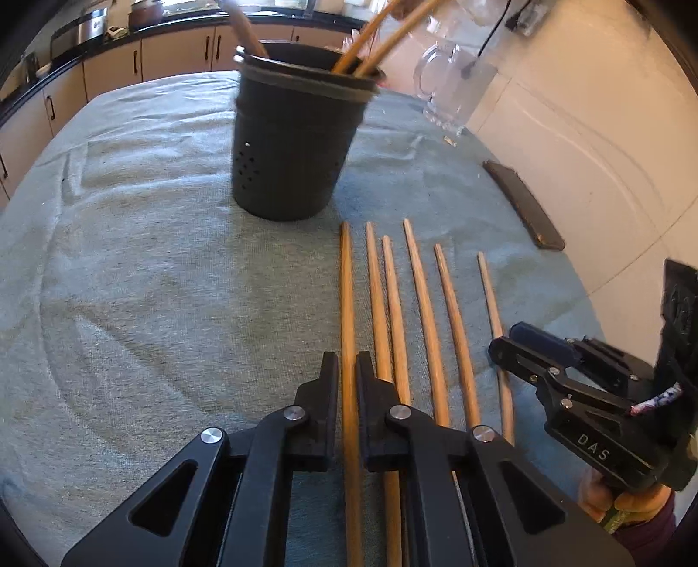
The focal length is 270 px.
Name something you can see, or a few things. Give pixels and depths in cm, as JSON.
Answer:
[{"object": "dark perforated holder", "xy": [292, 144], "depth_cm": 11.8}]

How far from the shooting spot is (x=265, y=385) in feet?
0.38

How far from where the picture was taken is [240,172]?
0.14 m

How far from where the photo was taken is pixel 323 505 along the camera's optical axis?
9.2cm

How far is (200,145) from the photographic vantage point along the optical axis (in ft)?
0.61

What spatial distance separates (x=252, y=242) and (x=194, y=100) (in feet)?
0.83

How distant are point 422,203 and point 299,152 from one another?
0.13 m

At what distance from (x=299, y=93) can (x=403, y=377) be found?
145 mm

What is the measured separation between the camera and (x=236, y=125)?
4.69 inches

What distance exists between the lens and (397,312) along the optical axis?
15.0 centimetres

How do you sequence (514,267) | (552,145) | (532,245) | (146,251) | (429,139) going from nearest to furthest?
1. (146,251)
2. (514,267)
3. (532,245)
4. (429,139)
5. (552,145)

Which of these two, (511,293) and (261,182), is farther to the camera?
(511,293)

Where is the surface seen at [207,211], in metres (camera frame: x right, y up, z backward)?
(-0.091, 0.052, -0.153)

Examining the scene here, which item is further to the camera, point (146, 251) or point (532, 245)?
point (532, 245)

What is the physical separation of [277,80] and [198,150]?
0.14 metres

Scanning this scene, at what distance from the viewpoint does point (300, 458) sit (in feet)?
0.20

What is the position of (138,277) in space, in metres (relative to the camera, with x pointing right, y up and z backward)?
(-0.117, 0.007, -0.118)

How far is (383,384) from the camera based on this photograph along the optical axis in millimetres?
95
